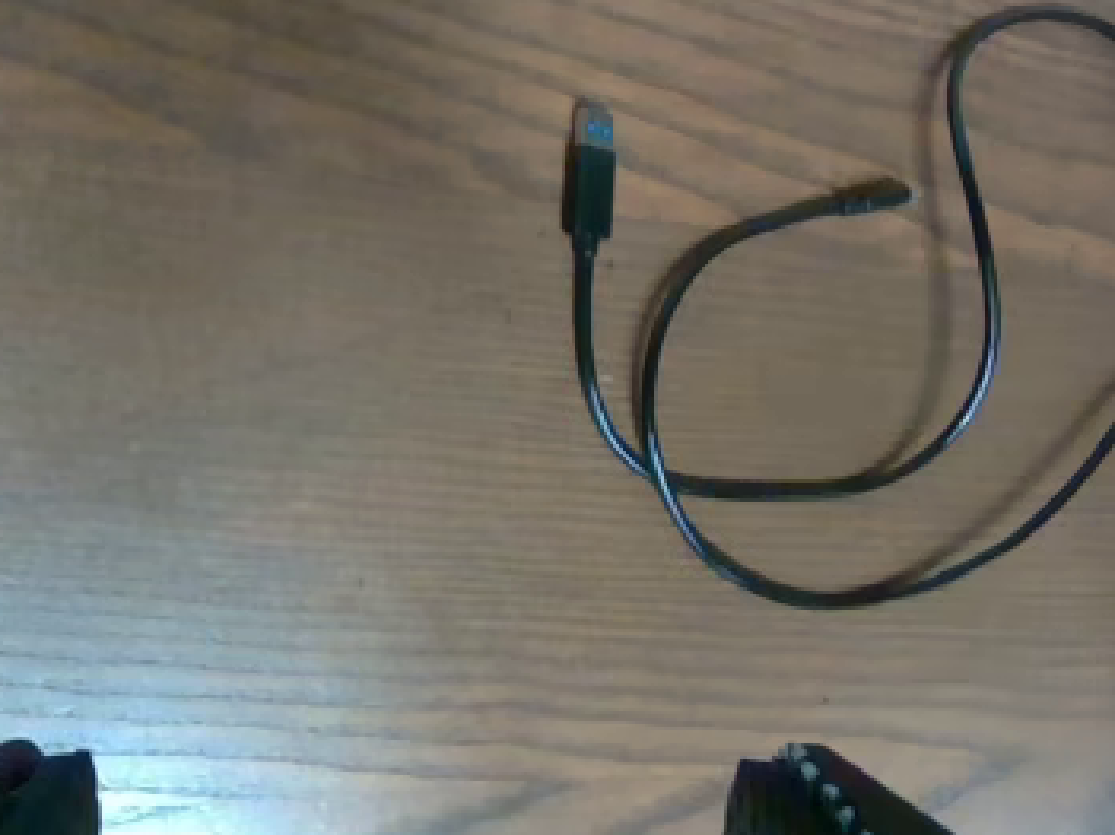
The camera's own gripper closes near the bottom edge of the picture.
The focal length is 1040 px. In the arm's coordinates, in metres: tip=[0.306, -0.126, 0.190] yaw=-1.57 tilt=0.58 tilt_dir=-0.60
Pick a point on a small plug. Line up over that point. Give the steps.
Small plug: at (589, 150)
Where the gripper would land: (159, 573)
Offset right in the image ≈ 0.127 m
Offset up in the image ≈ 0.128 m
Image right, in the arm's axes = (cos(yaw), sin(yaw)) = (cos(-1.57), sin(-1.57)) = (0.001, -1.000)
Image up, in the arm's axes = (-sin(yaw), cos(yaw)) = (1.000, 0.001)
Move = offset right × image right + offset up × image up = 0.127 × (0.001, -1.000) + 0.128 × (1.000, 0.001) = (0.128, -0.127) m
Goal = tip + move = (0.306, -0.126) + (0.128, -0.127) = (0.434, -0.253) m
Length of the move = √(0.128² + (-0.127)²) = 0.180 m
Already lined up (within 0.02 m)? 0.180 ≥ 0.02, so no
